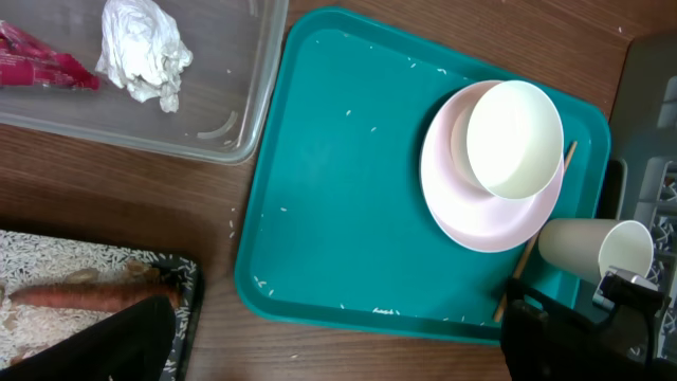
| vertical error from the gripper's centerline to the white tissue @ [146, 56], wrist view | Up: 5.0 centimeters |
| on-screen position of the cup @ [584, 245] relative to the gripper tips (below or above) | Above |
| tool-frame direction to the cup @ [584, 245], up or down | Down |
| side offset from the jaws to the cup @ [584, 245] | Right: 25.6 centimeters |
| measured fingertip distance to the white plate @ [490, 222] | 34.5 centimeters |
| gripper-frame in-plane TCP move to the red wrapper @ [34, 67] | Left: 22.3 centimeters, then up: 4.4 centimeters |
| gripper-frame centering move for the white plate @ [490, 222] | Right: 17.3 centimeters, then down: 13.3 centimeters |
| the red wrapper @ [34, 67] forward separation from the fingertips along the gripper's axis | 19.2 centimeters |
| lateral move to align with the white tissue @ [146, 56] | Left: 14.5 centimeters |
